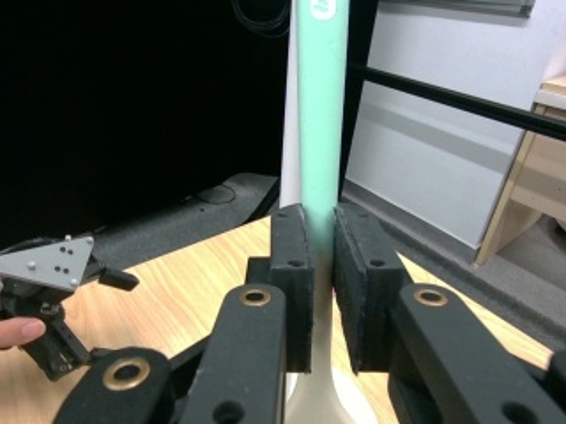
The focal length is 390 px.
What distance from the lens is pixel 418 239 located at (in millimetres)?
1692

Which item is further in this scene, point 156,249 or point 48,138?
point 156,249

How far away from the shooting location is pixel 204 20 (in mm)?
1427

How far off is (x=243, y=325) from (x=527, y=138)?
58.72 inches

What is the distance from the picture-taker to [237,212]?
1.79 metres

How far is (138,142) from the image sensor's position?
1.49 metres

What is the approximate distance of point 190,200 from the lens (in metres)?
1.88

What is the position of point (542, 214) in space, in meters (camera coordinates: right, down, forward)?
(1.267, 0.013, 1.857)

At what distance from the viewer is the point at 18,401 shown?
0.40 meters

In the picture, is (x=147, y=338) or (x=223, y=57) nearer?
(x=147, y=338)

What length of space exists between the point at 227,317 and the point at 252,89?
1.75 meters

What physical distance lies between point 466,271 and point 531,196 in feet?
1.22

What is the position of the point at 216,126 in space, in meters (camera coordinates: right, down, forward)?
(-0.290, -0.377, 1.689)

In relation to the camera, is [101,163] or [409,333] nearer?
[409,333]

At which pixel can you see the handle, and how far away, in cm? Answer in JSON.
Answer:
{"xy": [321, 113], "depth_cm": 8.8}

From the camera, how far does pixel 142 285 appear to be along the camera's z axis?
55.4 cm

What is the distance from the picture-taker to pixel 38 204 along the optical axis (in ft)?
4.45

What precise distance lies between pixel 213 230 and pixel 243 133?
1.581ft
